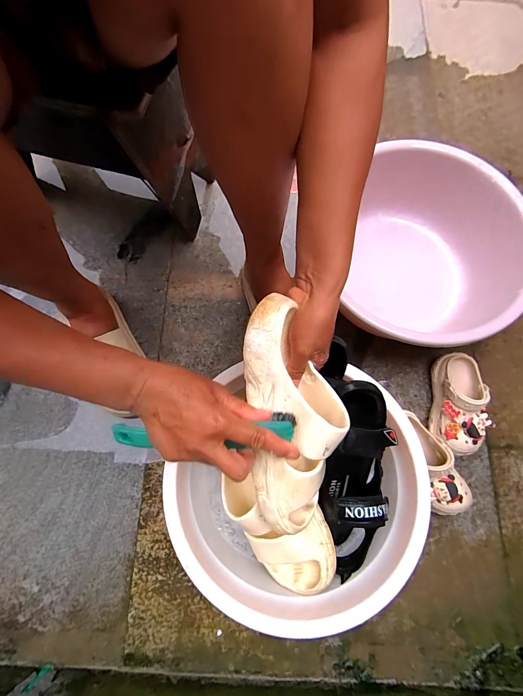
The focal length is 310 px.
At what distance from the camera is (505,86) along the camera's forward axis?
0.813 m

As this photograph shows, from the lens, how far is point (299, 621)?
0.358 metres

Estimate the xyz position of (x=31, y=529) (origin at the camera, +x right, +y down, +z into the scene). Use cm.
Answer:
(-37.6, 29.9, 48.2)

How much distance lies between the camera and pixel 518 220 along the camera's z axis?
536 mm

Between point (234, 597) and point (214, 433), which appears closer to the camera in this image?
point (214, 433)

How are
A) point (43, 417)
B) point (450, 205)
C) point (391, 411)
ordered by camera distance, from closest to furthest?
point (391, 411) → point (43, 417) → point (450, 205)

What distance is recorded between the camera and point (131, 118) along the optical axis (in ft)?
1.349

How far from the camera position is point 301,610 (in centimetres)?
37.2

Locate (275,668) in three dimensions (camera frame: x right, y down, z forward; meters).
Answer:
(0.020, 0.475, 0.427)

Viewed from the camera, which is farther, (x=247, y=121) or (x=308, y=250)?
(x=308, y=250)

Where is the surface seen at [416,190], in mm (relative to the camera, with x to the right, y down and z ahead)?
(312, -315, 642)

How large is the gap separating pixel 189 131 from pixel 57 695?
0.887 meters

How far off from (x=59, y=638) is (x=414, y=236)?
952mm

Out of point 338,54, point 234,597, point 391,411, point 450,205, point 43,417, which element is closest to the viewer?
point 338,54

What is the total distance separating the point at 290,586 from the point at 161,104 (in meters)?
0.734

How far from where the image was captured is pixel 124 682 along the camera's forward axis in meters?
0.402

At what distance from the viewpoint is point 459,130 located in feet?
2.447

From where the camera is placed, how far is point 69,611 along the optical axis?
0.448m

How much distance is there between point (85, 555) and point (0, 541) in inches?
5.53

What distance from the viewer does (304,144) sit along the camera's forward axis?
31.4 cm

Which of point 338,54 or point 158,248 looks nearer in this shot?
point 338,54

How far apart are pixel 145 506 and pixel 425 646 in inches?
19.00

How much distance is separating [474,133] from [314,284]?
0.715 metres
